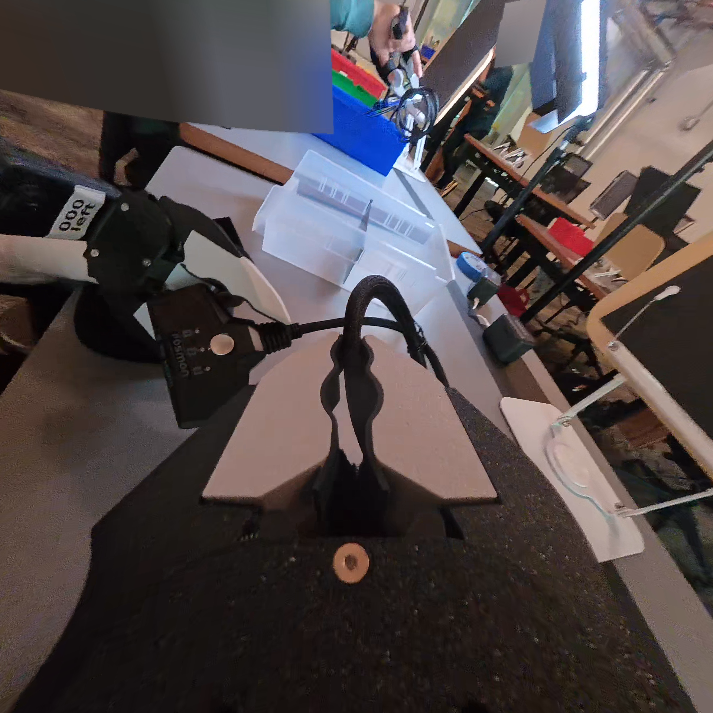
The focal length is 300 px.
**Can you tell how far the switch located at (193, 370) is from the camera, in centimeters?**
19.0cm

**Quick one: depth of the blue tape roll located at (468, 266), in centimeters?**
76.1cm

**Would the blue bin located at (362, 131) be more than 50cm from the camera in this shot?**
Yes

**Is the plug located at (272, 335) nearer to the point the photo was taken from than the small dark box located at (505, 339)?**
Yes

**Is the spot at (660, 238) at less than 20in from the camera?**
No

